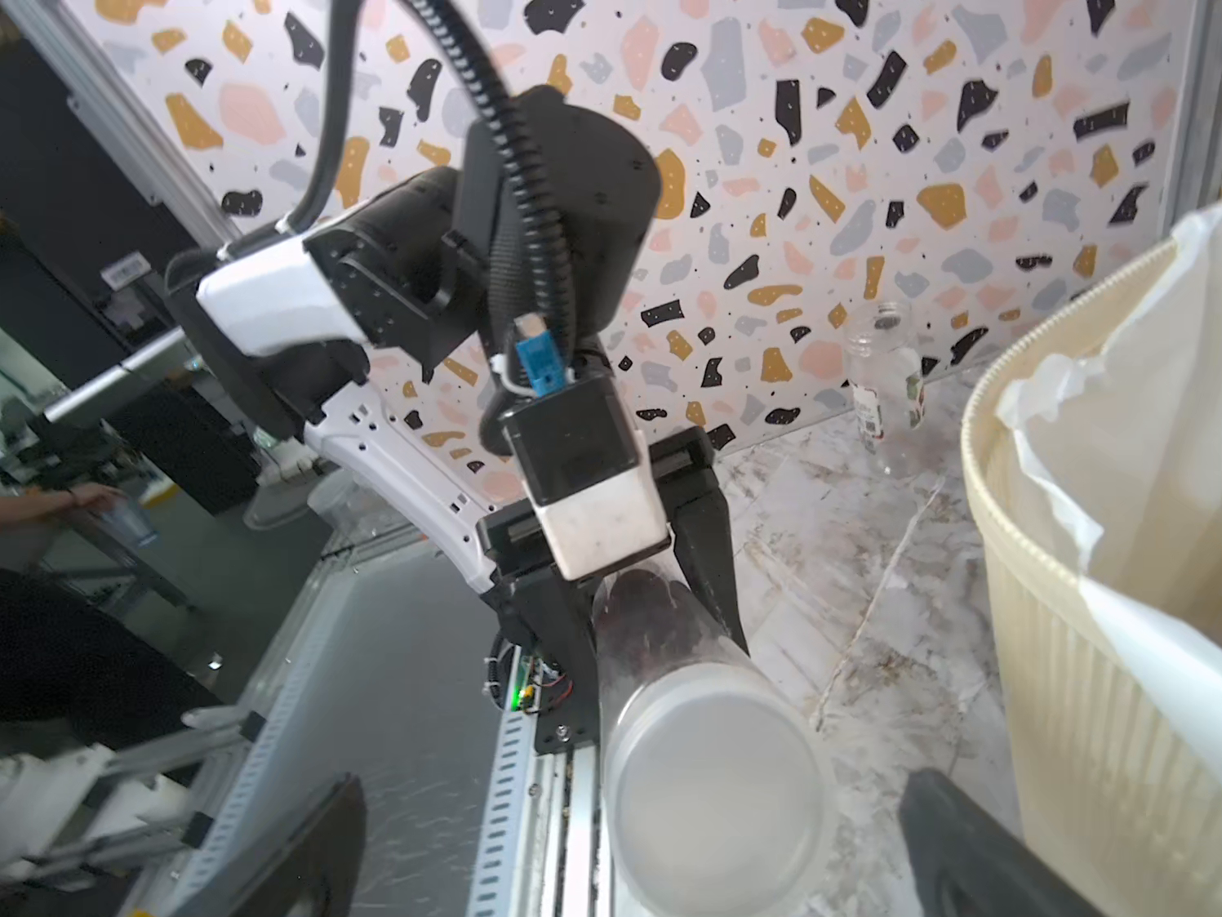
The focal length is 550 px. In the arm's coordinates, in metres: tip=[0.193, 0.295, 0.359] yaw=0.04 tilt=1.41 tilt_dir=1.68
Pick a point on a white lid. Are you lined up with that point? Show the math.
White lid: pixel (720, 804)
Spot straight below the gripper: (714, 906)
Offset right in the picture ≈ 0.007 m
Offset up in the picture ≈ 0.014 m
Picture right, in the arm's axes = (cos(yaw), sin(yaw)) = (cos(0.04), sin(0.04)) = (0.999, 0.040)
Picture up, in the arm's axes = (-sin(yaw), cos(yaw)) = (-0.040, 0.999)
Move = offset right * picture right + offset up * picture up = 0.007 * (0.999, 0.040) + 0.014 * (-0.040, 0.999) = (0.006, 0.014) m
Target = tip + move = (0.193, 0.295) + (0.006, 0.014) = (0.199, 0.309) m
Distance to move = sqrt(0.006^2 + 0.014^2) = 0.015 m
Lined up (within 0.02 m)? 0.015 < 0.02, so yes
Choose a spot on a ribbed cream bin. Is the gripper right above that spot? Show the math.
Ribbed cream bin: pixel (1133, 821)
Spot straight below the gripper: (714, 906)
Offset right in the picture ≈ 0.121 m
Offset up in the picture ≈ 0.040 m
Picture right, in the arm's axes = (cos(yaw), sin(yaw)) = (cos(0.04), sin(0.04)) = (0.999, 0.040)
Picture up, in the arm's axes = (-sin(yaw), cos(yaw)) = (-0.040, 0.999)
Move = offset right * picture right + offset up * picture up = 0.121 * (0.999, 0.040) + 0.040 * (-0.040, 0.999) = (0.119, 0.045) m
Target = tip + move = (0.193, 0.295) + (0.119, 0.045) = (0.312, 0.340) m
Distance to move = sqrt(0.119^2 + 0.045^2) = 0.127 m
Lined up (within 0.02 m)? 0.127 >= 0.02, so no
